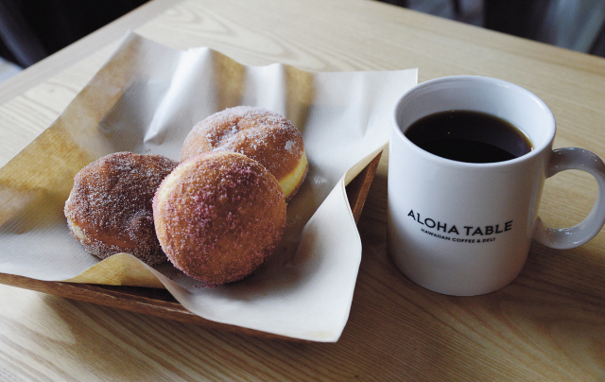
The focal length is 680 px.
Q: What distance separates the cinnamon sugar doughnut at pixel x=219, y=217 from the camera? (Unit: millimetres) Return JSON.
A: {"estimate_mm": 364}
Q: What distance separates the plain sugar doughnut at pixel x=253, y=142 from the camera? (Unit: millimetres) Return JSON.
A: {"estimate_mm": 440}
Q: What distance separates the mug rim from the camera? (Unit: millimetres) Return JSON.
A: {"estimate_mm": 321}
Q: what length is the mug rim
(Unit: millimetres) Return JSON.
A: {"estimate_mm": 77}
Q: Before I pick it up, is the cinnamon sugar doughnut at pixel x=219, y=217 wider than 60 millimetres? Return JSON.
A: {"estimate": true}
